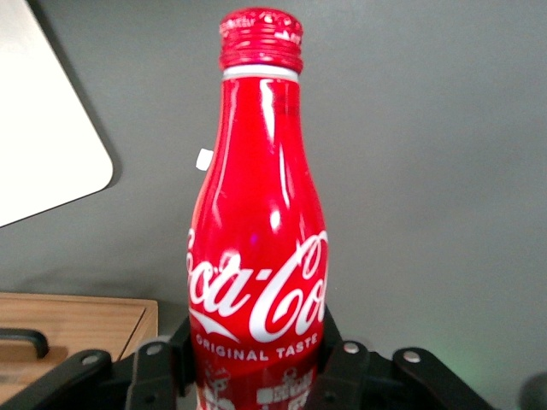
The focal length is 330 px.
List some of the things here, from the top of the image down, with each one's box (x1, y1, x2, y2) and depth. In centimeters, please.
white rectangular board: [0, 0, 113, 226], 43.7 cm
small white cube: [196, 149, 214, 171], 46.1 cm
wooden box: [0, 293, 158, 403], 43.6 cm

